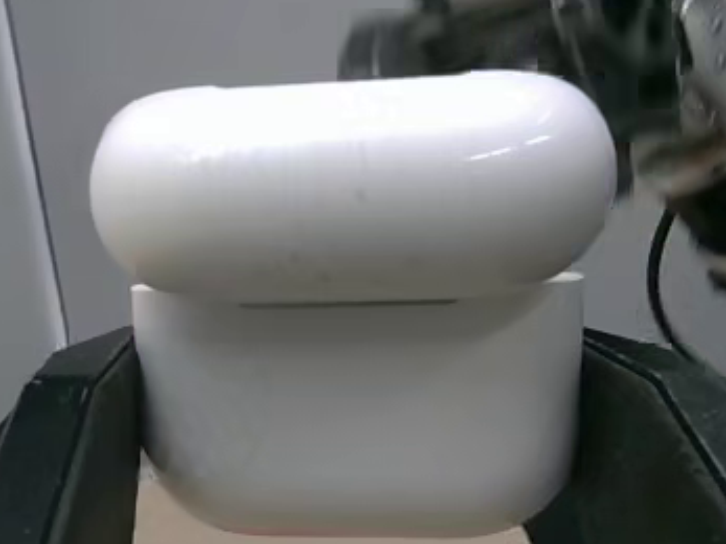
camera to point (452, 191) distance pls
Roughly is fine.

Approximately 0.08 meters.

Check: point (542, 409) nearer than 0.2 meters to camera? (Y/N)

Y.

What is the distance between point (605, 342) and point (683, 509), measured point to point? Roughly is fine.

Approximately 0.02 meters.

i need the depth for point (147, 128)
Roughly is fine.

Approximately 0.08 meters.

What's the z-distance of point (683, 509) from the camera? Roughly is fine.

Approximately 0.07 meters.

